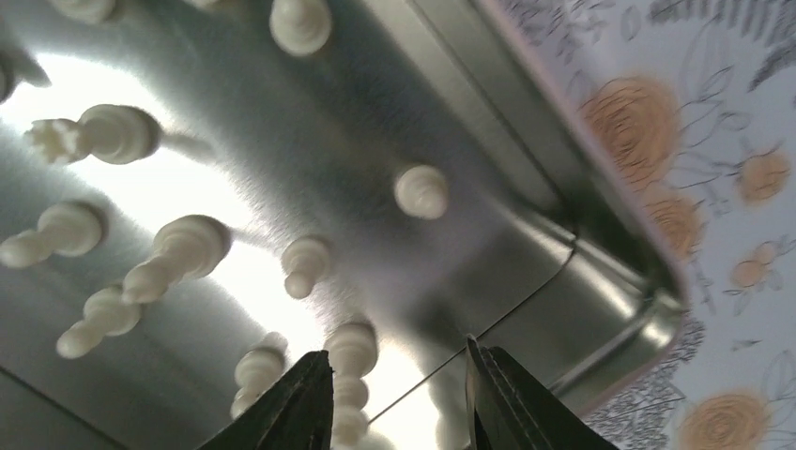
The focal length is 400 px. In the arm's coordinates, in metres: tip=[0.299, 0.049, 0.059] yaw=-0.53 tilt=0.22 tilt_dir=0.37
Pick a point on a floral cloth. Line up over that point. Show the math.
Floral cloth: pixel (675, 67)
Where the gripper would land: (390, 291)
Error right in the picture ≈ 0.095 m
Error up in the picture ≈ 0.073 m
Picture right, in the arm's axes = (cos(yaw), sin(yaw)) = (cos(-0.53), sin(-0.53)) = (0.863, -0.506)
Picture up, in the arm's axes = (-sin(yaw), cos(yaw)) = (0.506, 0.863)
Move = error right * picture right + error up * picture up = 0.095 * (0.863, -0.506) + 0.073 * (0.506, 0.863) = (0.119, 0.015) m
Goal = tip + move = (0.299, 0.049) + (0.119, 0.015) = (0.418, 0.064) m
Length of the move = sqrt(0.119^2 + 0.015^2) = 0.120 m
Lined up before moving (within 0.02 m)? 0.120 >= 0.02, so no
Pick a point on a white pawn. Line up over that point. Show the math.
White pawn: pixel (68, 234)
Where the gripper would land: (390, 291)
Error right in the picture ≈ -0.094 m
Error up in the picture ≈ 0.027 m
Picture right, in the arm's axes = (cos(yaw), sin(yaw)) = (cos(-0.53), sin(-0.53)) = (0.863, -0.506)
Picture up, in the arm's axes = (-sin(yaw), cos(yaw)) = (0.506, 0.863)
Move = error right * picture right + error up * picture up = -0.094 * (0.863, -0.506) + 0.027 * (0.506, 0.863) = (-0.067, 0.071) m
Goal = tip + move = (0.299, 0.049) + (-0.067, 0.071) = (0.232, 0.120) m
Length of the move = sqrt((-0.067)^2 + 0.071^2) = 0.098 m
Lined up before moving (within 0.02 m)? 0.098 >= 0.02, so no
